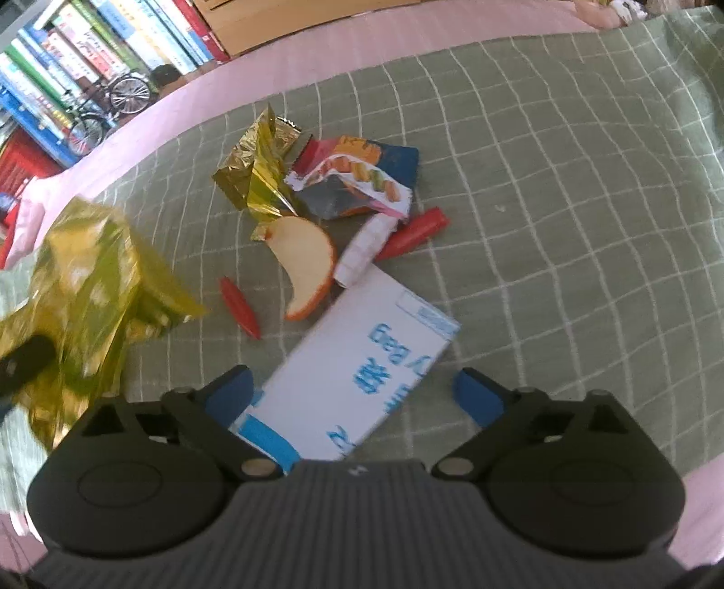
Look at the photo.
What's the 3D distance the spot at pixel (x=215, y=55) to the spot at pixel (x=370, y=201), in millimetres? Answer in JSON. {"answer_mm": 354}
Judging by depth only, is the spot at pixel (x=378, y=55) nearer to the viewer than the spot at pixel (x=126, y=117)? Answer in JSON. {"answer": true}
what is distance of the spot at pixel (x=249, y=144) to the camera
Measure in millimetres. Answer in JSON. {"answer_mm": 200}
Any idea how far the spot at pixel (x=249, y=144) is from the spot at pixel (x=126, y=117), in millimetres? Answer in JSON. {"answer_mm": 359}
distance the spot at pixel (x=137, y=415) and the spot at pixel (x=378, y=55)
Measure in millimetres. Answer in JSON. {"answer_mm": 310}
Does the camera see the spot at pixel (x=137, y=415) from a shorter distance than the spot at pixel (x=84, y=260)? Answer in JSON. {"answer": true}
